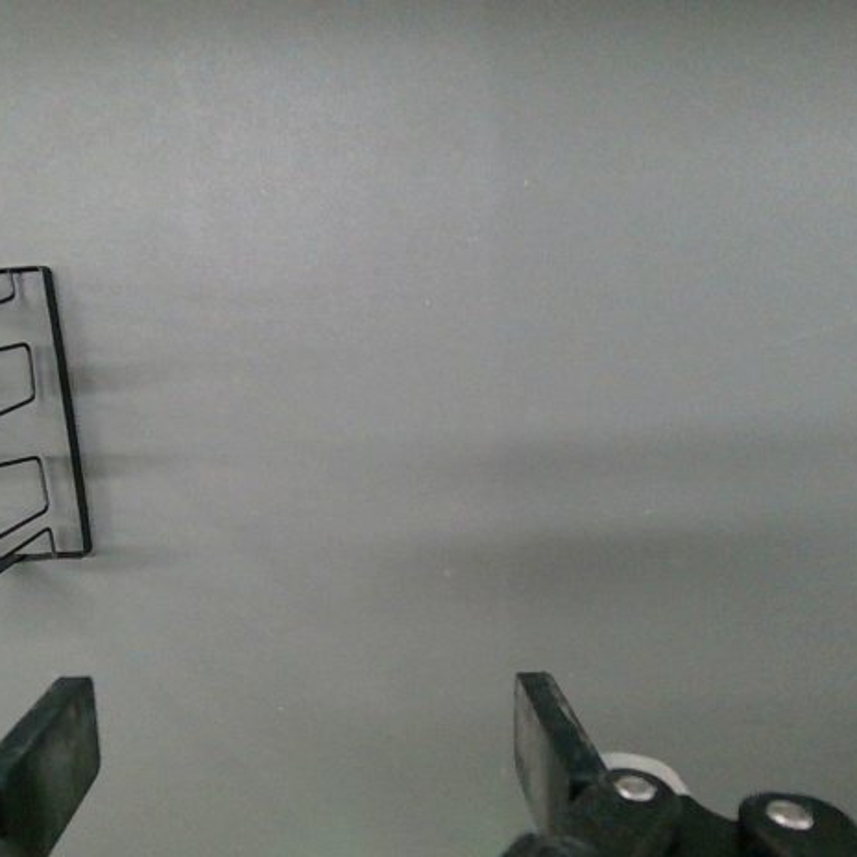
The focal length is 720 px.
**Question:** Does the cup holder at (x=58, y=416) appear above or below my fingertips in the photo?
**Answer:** In the photo, the cup holder at (x=58, y=416) is above the fingertips.

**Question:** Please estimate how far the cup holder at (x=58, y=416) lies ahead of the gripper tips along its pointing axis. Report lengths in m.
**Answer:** Close to 0.389 meters.

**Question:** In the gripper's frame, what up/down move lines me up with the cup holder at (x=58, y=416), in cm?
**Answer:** The gripper should go 5.5 centimeters up.

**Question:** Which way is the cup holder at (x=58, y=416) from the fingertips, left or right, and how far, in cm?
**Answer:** That's 21.7 centimeters left.

